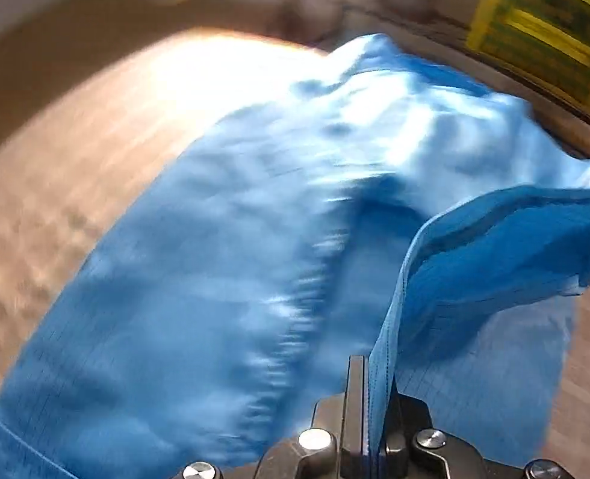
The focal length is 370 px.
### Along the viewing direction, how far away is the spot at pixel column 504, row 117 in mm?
323

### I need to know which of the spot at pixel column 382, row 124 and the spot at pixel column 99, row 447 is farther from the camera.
spot at pixel column 382, row 124

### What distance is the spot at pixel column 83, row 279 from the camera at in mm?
213

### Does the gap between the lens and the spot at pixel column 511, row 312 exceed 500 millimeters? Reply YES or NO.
NO.

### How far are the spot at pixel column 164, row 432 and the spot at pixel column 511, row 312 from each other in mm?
220

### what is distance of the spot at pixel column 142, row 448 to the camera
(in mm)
155

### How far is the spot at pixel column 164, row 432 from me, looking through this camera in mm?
159

